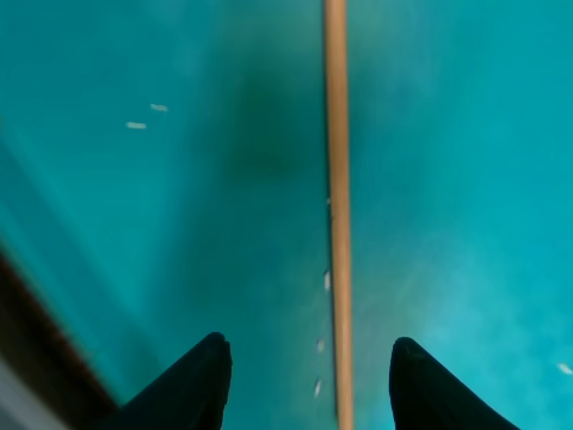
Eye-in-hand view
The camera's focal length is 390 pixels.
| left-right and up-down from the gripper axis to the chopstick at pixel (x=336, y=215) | right: 0.4 in, then up: 0.5 in |
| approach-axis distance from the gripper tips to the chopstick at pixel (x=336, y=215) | 2.1 in |
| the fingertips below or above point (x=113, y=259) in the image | below |
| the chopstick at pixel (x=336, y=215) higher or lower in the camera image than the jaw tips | higher |
